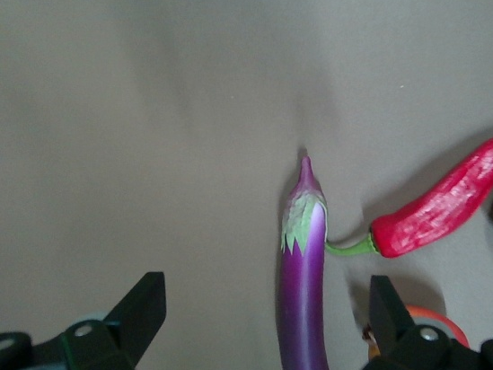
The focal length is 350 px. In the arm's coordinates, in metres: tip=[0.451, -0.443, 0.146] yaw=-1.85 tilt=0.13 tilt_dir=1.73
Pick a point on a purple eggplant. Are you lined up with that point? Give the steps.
Purple eggplant: pixel (303, 224)
Spot straight below the gripper: (294, 222)
Offset right in the picture ≈ 0.008 m
Offset up in the picture ≈ -0.001 m
Picture right, in the arm's axes = (cos(yaw), sin(yaw)) = (cos(-1.85), sin(-1.85)) = (-0.276, -0.961)
Picture up, in the arm's axes = (-sin(yaw), cos(yaw)) = (0.961, -0.276)
Move = offset right · picture right + offset up · picture up = 0.008 · (-0.276, -0.961) + (-0.001) · (0.961, -0.276) = (-0.003, -0.007) m
Goal = tip + move = (0.451, -0.443) + (-0.003, -0.007) = (0.448, -0.450) m
Length of the move = √((-0.003)² + (-0.007)²) = 0.008 m
Lined up (within 0.02 m)? 0.008 < 0.02, so yes
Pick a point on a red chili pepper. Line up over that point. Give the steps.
Red chili pepper: pixel (434, 215)
Spot straight below the gripper: (294, 222)
Offset right in the picture ≈ 0.108 m
Offset up in the picture ≈ 0.004 m
Picture right, in the arm's axes = (cos(yaw), sin(yaw)) = (cos(-1.85), sin(-1.85)) = (-0.276, -0.961)
Picture up, in the arm's axes = (-sin(yaw), cos(yaw)) = (0.961, -0.276)
Move = offset right · picture right + offset up · picture up = 0.108 · (-0.276, -0.961) + 0.004 · (0.961, -0.276) = (-0.026, -0.105) m
Goal = tip + move = (0.451, -0.443) + (-0.026, -0.105) = (0.425, -0.548) m
Length of the move = √((-0.026)² + (-0.105)²) = 0.108 m
Lined up to begin with (within 0.02 m)? 0.108 ≥ 0.02, so no
